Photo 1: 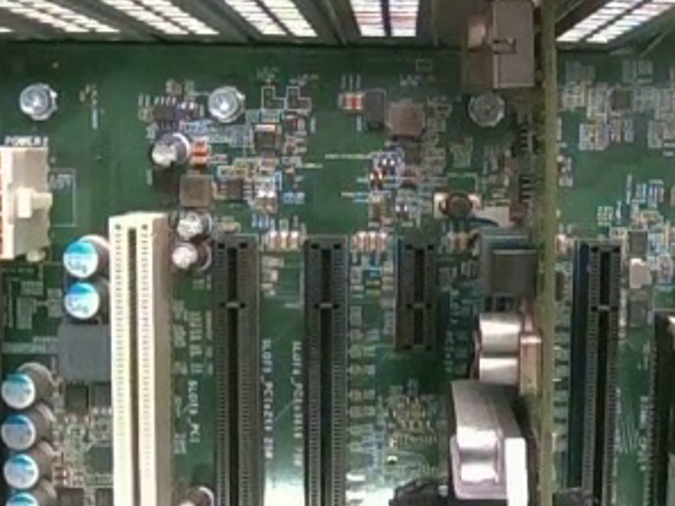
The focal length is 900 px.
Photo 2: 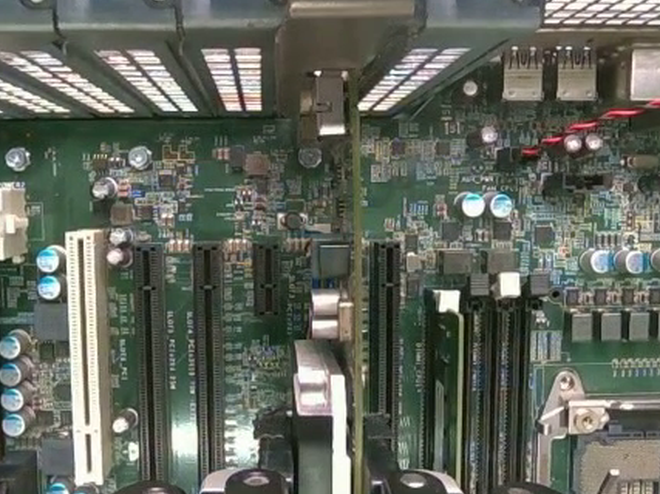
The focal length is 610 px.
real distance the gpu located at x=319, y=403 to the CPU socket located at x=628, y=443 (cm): 14.9
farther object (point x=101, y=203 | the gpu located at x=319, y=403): point x=101, y=203
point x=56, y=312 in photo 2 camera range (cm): 20.1
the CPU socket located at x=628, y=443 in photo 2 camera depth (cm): 22.9
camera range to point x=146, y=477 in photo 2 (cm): 21.2
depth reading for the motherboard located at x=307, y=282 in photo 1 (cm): 20.6
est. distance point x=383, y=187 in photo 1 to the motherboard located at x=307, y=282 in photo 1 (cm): 2.8
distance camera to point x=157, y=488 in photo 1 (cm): 20.4
